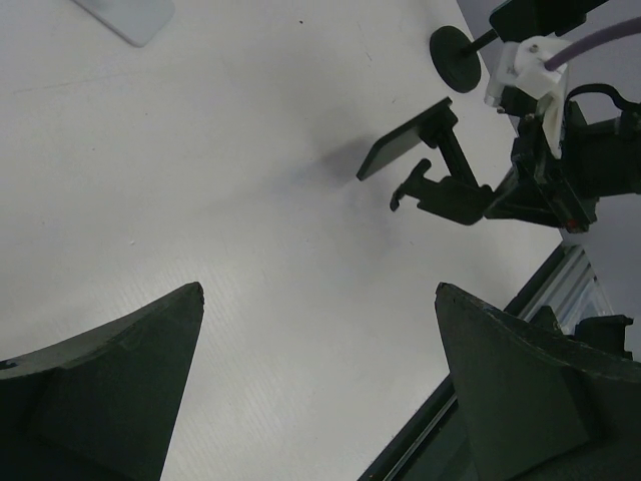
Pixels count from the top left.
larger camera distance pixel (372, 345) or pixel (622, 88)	Pixel (622, 88)
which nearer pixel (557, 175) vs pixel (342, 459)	Pixel (557, 175)
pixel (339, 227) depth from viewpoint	44.3 cm
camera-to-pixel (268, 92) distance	42.6 cm
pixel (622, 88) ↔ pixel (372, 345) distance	59.6 cm
